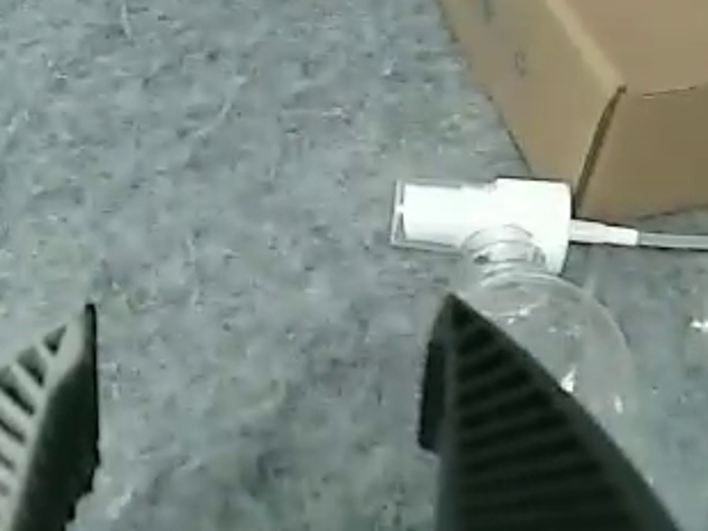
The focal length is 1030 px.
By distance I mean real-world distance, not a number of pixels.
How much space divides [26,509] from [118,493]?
122 millimetres

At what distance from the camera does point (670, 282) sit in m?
0.243

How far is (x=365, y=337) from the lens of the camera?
23.3 centimetres

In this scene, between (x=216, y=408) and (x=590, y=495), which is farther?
(x=216, y=408)

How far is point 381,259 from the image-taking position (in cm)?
24.3

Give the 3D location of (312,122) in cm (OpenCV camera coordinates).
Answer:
(-1.0, -3.7, 26.4)

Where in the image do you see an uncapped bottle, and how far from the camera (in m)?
(557, 330), 0.235 m

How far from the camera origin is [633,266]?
245mm

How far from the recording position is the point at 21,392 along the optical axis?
4.24 inches

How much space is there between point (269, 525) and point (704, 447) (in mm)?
88

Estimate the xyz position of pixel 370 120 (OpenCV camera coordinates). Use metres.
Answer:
(0.004, -0.037, 0.266)

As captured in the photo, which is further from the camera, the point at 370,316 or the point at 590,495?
the point at 370,316

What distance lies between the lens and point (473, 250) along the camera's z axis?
244 mm

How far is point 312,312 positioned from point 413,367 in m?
0.025

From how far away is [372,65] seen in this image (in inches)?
10.91

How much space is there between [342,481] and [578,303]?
67 millimetres

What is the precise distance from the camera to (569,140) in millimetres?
243
